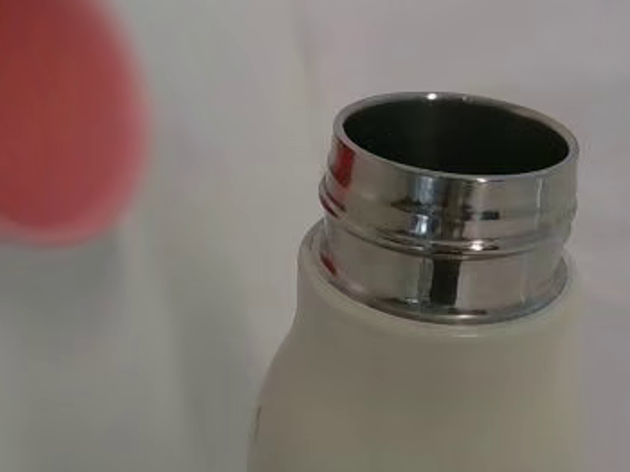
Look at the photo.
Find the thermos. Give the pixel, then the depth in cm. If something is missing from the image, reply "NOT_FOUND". column 418, row 436, 11.3 cm
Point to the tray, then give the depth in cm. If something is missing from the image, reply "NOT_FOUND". NOT_FOUND
